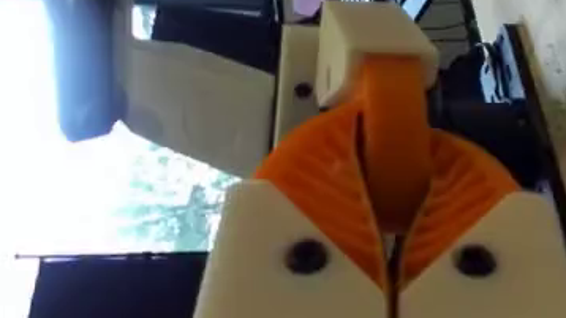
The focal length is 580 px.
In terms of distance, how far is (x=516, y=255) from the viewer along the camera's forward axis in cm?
13.7

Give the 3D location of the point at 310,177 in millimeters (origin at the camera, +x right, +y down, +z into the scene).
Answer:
(8, 5, 164)

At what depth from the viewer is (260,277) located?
13.9cm

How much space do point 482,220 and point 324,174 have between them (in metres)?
0.045

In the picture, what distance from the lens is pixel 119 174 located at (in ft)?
9.767

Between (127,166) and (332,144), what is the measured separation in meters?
2.937

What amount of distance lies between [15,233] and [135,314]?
1.195m

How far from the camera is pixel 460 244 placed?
141 mm

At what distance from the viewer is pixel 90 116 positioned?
320 mm

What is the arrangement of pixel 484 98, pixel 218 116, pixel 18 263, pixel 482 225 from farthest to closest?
pixel 18 263
pixel 484 98
pixel 218 116
pixel 482 225

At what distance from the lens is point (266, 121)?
0.286 m

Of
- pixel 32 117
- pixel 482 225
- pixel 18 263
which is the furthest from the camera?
pixel 32 117

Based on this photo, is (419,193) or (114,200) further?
(114,200)

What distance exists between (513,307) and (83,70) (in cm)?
24.9

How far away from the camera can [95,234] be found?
9.219ft

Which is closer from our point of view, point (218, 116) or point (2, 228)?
point (218, 116)

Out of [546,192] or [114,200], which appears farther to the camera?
[114,200]

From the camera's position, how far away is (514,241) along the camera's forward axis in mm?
140

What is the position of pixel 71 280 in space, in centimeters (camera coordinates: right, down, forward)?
(-61.8, 35.9, 189.1)

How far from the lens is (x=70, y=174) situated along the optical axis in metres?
2.952

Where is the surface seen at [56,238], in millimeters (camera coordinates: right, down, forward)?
(-983, 341, 2789)

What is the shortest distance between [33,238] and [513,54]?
2698mm

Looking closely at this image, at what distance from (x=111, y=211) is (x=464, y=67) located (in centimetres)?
255.6
